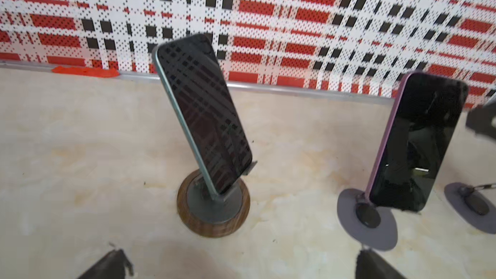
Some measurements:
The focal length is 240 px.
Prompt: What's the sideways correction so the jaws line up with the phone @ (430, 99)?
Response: For the fingers to line up with the phone @ (430, 99), the hand should shift 20 centimeters right.

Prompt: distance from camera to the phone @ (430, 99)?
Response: The distance between the lens and the phone @ (430, 99) is 25 centimeters.

